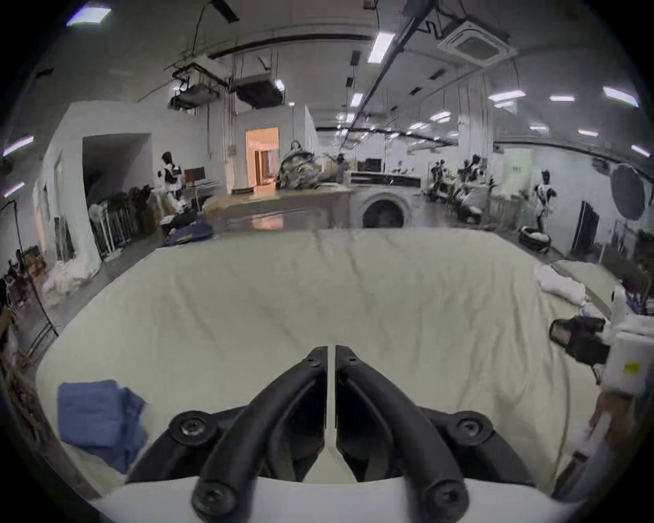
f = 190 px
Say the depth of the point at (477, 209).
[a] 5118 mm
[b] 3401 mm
[b] 3401 mm
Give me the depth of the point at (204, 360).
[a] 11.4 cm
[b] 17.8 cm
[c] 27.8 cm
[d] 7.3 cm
[c] 27.8 cm
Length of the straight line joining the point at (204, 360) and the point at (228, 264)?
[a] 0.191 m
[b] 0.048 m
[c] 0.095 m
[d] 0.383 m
[d] 0.383 m
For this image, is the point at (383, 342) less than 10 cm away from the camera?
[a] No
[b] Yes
[a] No
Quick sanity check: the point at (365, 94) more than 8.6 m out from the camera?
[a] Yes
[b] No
[b] No
